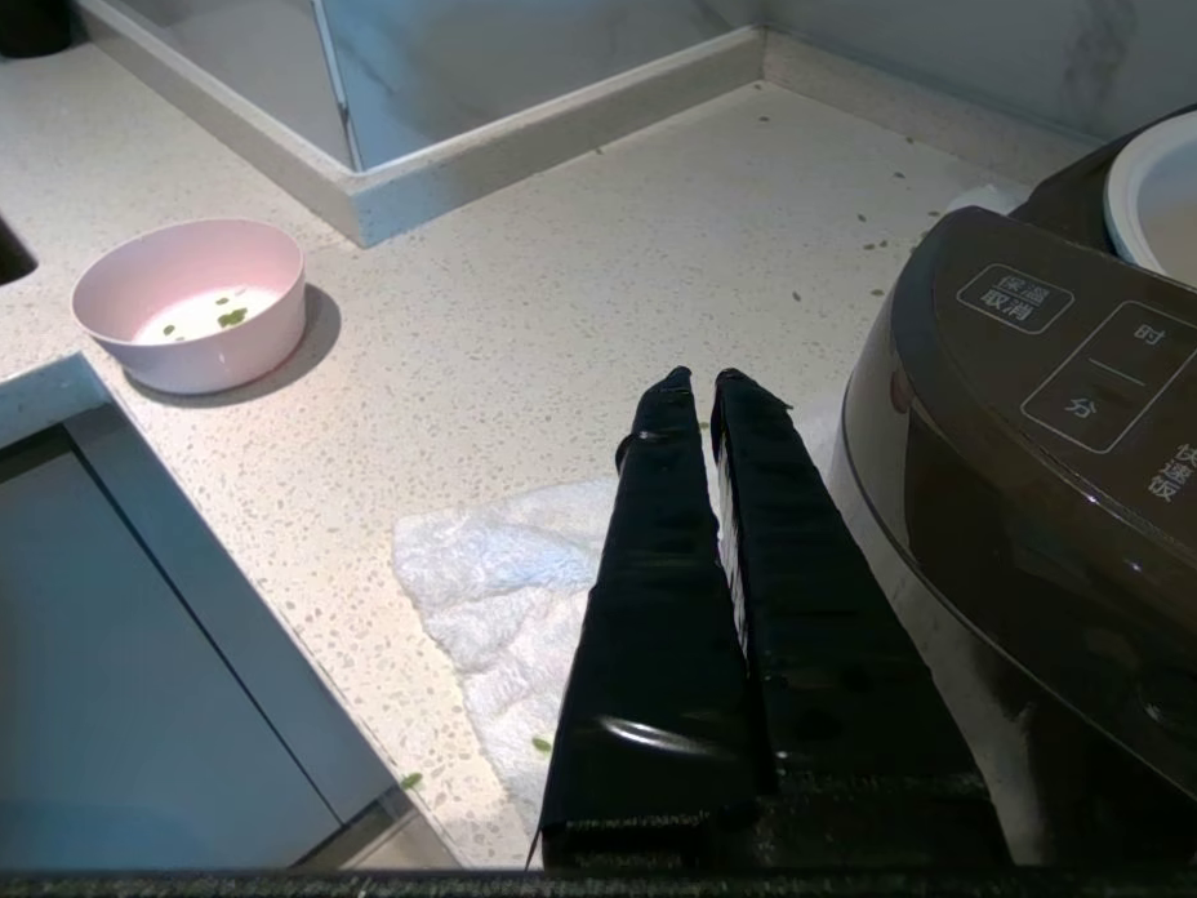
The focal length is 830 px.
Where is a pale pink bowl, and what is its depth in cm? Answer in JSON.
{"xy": [197, 257], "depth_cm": 48.8}
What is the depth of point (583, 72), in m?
0.615
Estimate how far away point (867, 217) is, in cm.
57.5
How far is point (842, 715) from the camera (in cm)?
7.7
